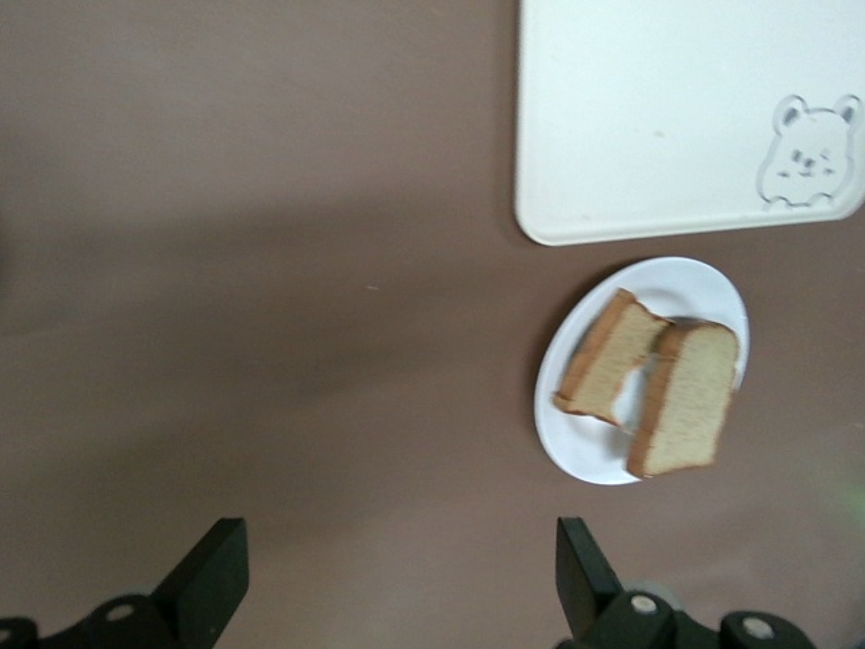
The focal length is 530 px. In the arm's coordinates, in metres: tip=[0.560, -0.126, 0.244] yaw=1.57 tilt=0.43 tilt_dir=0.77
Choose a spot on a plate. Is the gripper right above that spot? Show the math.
Plate: pixel (581, 433)
Where the gripper would land: (319, 295)
Error right in the picture ≈ 0.219 m
Error up in the picture ≈ -0.153 m
Picture right, in the arm's axes = (cos(yaw), sin(yaw)) = (cos(1.57), sin(1.57)) = (0.001, 1.000)
Picture up, in the arm's axes = (-sin(yaw), cos(yaw)) = (-1.000, 0.001)
Move = error right × picture right + error up × picture up = 0.219 × (0.001, 1.000) + (-0.153) × (-1.000, 0.001) = (0.153, 0.219) m
Goal = tip + move = (0.560, -0.126) + (0.153, 0.219) = (0.713, 0.093) m
Distance to move = √(0.153² + 0.219²) = 0.267 m
Lined up (within 0.02 m)? 0.267 ≥ 0.02, so no
